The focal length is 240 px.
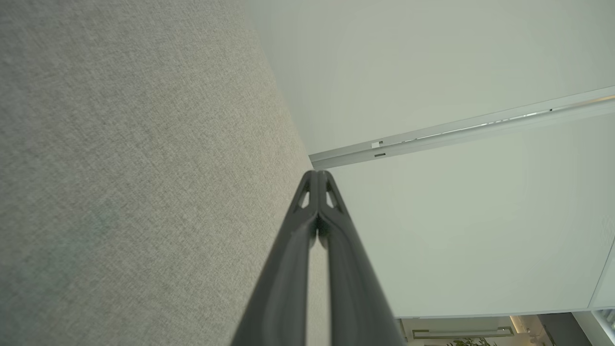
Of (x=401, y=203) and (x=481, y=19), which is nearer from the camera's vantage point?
(x=481, y=19)

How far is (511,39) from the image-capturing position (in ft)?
1.76

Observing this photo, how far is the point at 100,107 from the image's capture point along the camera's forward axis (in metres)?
0.13

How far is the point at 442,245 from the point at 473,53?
0.70m

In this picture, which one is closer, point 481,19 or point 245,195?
point 245,195

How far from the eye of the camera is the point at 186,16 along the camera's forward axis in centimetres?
20.5

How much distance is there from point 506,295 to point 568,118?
83.2 centimetres

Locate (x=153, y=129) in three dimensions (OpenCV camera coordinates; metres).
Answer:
(-0.105, -0.023, 0.154)

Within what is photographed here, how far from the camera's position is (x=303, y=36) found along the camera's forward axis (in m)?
0.61

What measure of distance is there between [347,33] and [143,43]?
1.779ft

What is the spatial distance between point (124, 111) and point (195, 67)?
0.08 metres

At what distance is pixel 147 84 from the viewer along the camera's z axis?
0.515 feet

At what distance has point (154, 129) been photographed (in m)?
0.16

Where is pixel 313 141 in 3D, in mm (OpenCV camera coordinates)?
(18, -75, 781)

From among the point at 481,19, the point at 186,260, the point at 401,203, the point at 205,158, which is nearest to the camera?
the point at 186,260

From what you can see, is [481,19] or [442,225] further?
[442,225]

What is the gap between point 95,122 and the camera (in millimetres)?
123

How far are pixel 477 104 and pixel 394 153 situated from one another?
0.844ft

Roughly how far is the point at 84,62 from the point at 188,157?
0.267ft

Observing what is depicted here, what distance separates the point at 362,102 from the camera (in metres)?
0.68

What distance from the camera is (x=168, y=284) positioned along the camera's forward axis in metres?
0.15

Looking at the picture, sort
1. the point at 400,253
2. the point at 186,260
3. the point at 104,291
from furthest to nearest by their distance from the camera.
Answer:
the point at 400,253
the point at 186,260
the point at 104,291

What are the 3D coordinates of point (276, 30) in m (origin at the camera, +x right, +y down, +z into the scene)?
(-0.084, -0.355, 0.613)
